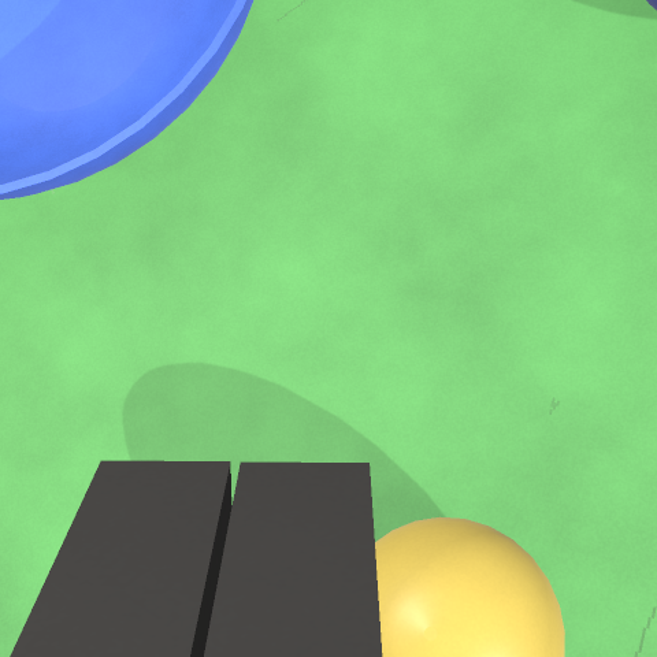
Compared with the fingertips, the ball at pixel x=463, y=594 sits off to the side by 3.9 centimetres right.
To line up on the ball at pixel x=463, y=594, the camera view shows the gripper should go down.
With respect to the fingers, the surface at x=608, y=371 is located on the right.
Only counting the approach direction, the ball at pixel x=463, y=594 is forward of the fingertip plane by 8.9 centimetres.
